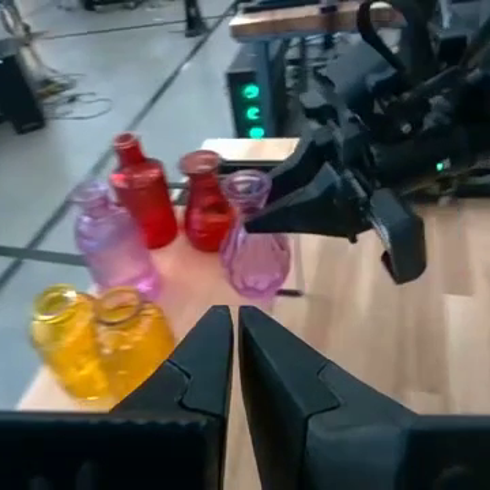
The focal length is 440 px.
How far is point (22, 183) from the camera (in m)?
2.82
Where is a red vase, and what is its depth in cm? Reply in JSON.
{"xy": [139, 185], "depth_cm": 45.5}
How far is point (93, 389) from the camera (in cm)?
36.3
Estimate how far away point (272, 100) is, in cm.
219.8
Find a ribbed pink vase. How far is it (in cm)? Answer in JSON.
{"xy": [255, 253], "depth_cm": 35.8}
